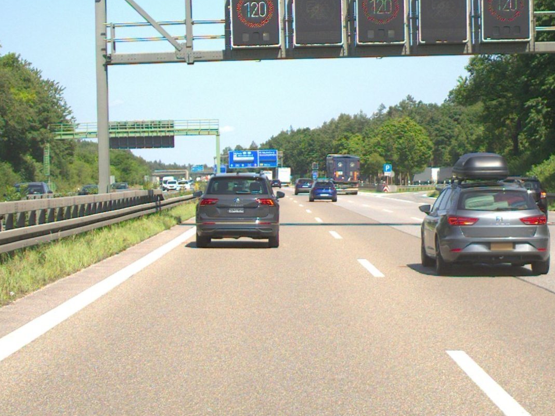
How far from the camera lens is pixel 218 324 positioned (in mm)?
18264

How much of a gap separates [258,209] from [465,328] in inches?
745

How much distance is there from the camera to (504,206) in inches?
1014

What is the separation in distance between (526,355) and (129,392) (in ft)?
13.2

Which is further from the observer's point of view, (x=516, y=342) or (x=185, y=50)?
(x=185, y=50)

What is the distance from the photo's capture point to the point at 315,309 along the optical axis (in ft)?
65.8

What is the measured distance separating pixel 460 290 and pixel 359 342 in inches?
288

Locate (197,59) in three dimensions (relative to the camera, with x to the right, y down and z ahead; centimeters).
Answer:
(-246, -453, 5449)

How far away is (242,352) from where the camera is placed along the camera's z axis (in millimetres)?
15352

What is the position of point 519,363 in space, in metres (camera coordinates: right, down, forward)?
(1.96, 1.25, 14.43)

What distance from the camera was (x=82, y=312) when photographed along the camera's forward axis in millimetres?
19596

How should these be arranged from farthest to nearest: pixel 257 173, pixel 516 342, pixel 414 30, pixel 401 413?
pixel 414 30 → pixel 257 173 → pixel 516 342 → pixel 401 413

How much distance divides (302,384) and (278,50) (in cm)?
4191

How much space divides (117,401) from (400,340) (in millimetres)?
4945

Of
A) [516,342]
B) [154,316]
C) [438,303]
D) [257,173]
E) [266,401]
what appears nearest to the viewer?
[266,401]

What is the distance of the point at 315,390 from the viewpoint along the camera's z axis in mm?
12607

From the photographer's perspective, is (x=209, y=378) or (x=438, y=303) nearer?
(x=209, y=378)

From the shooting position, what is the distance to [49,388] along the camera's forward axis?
12722 mm

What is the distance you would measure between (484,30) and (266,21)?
6594 mm

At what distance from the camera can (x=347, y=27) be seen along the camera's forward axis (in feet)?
177

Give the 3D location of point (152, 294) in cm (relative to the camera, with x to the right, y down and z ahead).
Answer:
(-161, 110, 2284)

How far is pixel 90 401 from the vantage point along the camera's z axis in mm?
12055

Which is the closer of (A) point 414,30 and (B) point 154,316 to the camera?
(B) point 154,316
